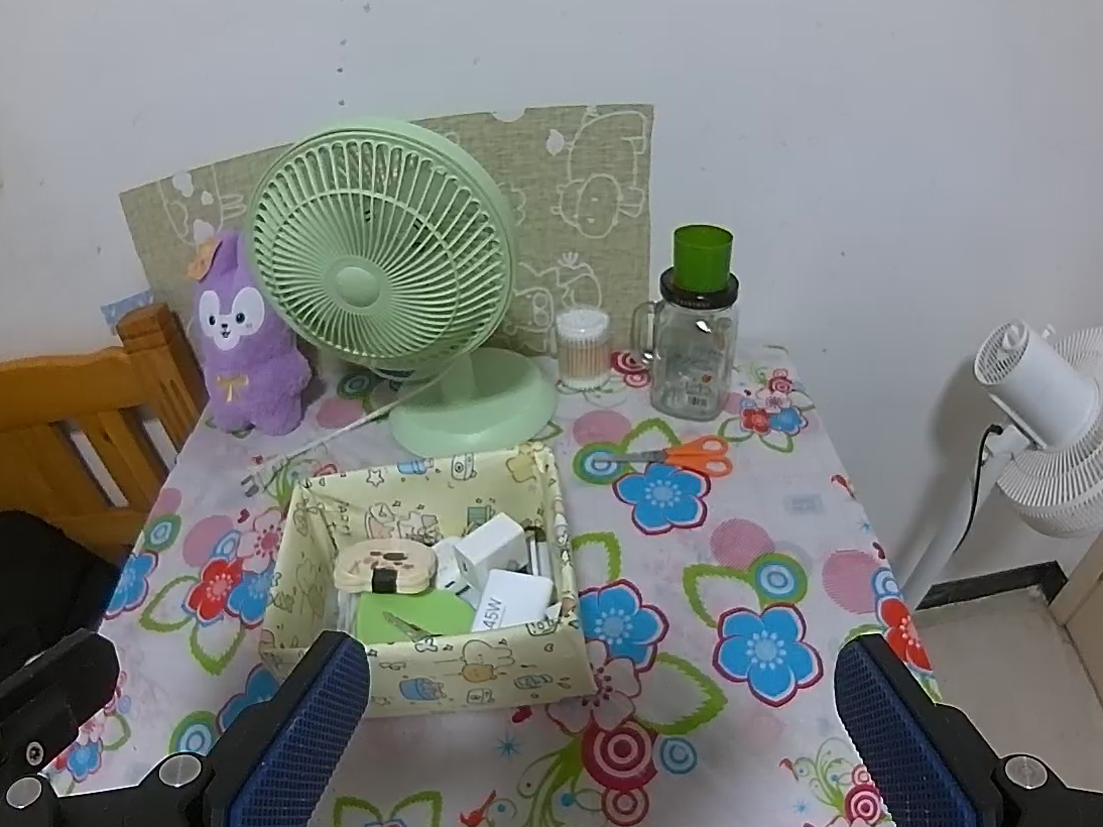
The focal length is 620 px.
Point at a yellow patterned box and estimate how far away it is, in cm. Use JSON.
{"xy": [461, 671], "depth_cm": 34.3}
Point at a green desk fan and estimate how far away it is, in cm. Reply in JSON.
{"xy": [392, 277], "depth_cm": 39.9}
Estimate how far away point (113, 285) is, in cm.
56.5
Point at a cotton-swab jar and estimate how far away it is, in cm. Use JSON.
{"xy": [584, 343], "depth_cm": 61.1}
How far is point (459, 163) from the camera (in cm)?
36.2
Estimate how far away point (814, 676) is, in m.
0.404
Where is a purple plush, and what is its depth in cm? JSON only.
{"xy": [239, 335], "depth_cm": 54.8}
